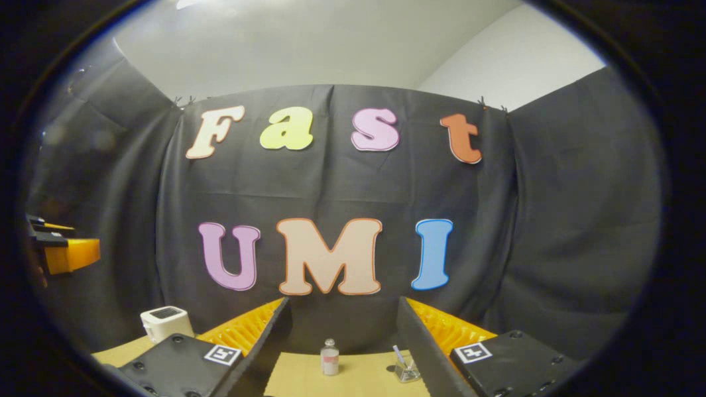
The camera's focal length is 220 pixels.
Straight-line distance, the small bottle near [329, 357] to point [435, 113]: 119 cm.
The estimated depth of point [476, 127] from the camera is 87 cm.
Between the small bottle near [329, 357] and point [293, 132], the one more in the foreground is the small bottle near [329, 357].
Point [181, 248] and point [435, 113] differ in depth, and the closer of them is point [181, 248].
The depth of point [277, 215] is 73 cm.
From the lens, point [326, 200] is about 76 cm away.
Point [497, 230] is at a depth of 76 cm.
